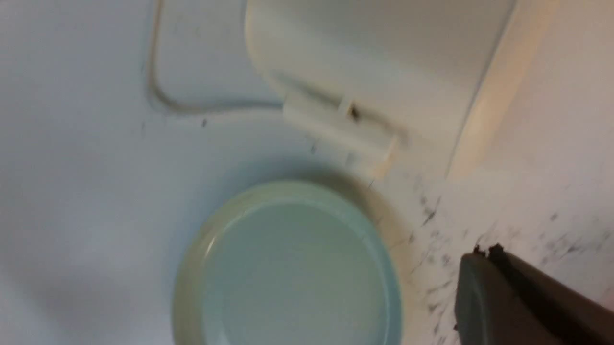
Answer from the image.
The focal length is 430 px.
1. Which is the more distant of pixel <159, 145> and pixel <342, 317>?
pixel <159, 145>
2. Distance, pixel <191, 17> to pixel <277, 153>? (in mm) No need to be exact.
148
3. Which is the more faraway one, pixel <191, 17> or pixel <9, 137>?
pixel <9, 137>
4. How far off is pixel <84, 102> from whoever took this picture? (in mm) No need to be exact.
430
5. Is pixel <277, 153> located more distant from the camera compared to pixel <516, 312>? (yes/no)
yes
